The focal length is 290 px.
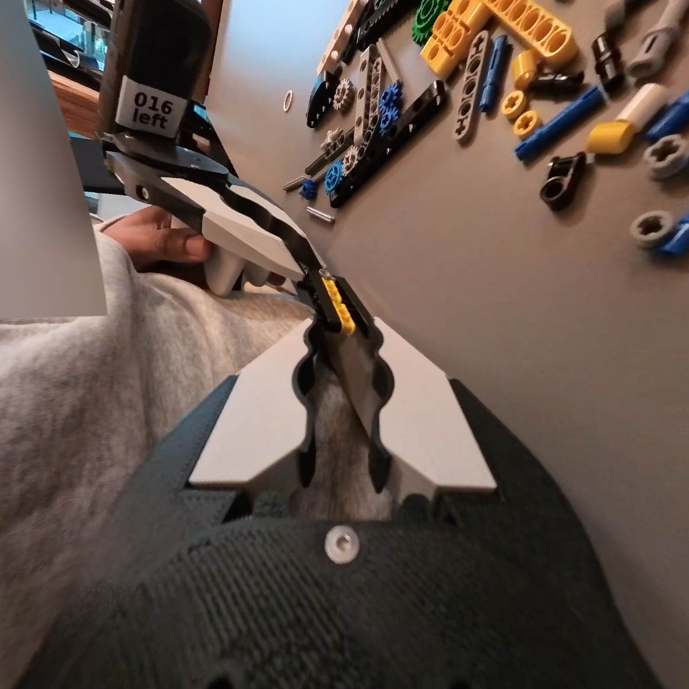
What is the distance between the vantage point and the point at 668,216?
70 mm

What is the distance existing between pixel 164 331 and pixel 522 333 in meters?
0.174

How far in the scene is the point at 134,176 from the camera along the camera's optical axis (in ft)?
0.529

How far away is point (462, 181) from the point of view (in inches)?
4.87

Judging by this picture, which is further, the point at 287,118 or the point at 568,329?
the point at 287,118

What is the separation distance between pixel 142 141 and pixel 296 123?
12.7 cm

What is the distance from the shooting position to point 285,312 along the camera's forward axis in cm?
19.6

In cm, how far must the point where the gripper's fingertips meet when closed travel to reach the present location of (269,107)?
29.9

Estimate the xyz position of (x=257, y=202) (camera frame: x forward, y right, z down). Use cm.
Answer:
(20.2, -6.1, -9.9)

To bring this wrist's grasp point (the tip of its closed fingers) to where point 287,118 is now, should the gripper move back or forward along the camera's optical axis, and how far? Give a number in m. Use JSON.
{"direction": "forward", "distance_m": 0.117}

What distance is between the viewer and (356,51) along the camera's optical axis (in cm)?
18.9

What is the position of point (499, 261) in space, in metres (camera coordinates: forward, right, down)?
(0.110, 0.059, -0.031)

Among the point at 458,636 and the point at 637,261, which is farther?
the point at 637,261

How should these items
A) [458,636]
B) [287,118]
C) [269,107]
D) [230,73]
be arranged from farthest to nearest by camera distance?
1. [230,73]
2. [269,107]
3. [287,118]
4. [458,636]

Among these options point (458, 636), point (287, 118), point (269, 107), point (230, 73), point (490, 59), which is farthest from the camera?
point (230, 73)

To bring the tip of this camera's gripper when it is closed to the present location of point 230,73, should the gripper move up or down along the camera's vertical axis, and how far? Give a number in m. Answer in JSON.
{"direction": "up", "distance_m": 0.403}

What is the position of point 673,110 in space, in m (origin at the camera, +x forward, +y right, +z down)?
(0.073, 0.083, -0.059)

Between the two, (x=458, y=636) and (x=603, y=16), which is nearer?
(x=458, y=636)

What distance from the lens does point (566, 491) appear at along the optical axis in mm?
90

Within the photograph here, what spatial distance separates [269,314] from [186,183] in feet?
0.305

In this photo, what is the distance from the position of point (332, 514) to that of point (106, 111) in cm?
28.6

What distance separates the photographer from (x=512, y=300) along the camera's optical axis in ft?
0.346

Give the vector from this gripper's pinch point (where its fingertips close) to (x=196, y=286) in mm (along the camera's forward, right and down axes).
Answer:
(47, -103, -26)

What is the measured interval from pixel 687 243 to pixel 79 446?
7.92 inches

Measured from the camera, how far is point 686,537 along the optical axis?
71 mm

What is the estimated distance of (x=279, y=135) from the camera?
284 millimetres
